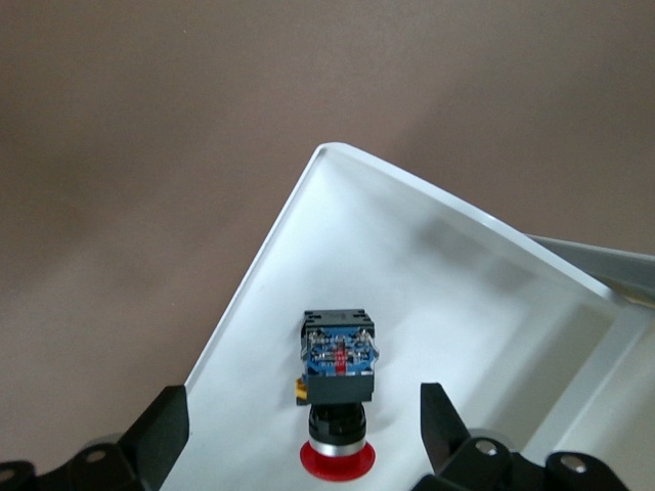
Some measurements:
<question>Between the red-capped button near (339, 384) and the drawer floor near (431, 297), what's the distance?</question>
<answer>6.8 cm.</answer>
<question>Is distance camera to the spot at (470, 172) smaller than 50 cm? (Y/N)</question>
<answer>Y.</answer>
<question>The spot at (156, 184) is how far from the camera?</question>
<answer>33.4 cm.</answer>
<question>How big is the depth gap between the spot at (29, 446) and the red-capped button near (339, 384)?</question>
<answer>17.6 cm.</answer>
